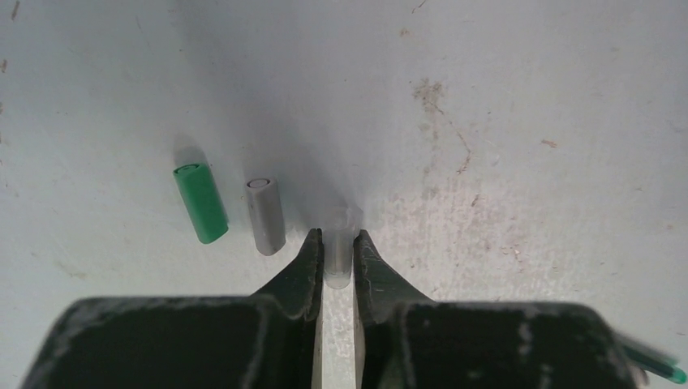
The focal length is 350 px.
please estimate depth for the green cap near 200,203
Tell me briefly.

13.4cm or so.

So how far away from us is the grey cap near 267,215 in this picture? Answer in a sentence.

I'd say 14.0cm.

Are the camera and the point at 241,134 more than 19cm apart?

No.

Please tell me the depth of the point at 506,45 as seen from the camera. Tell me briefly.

Roughly 12.3cm.

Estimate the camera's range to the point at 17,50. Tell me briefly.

11.3cm from the camera.

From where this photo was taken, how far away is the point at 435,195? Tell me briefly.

Looks like 14.9cm.

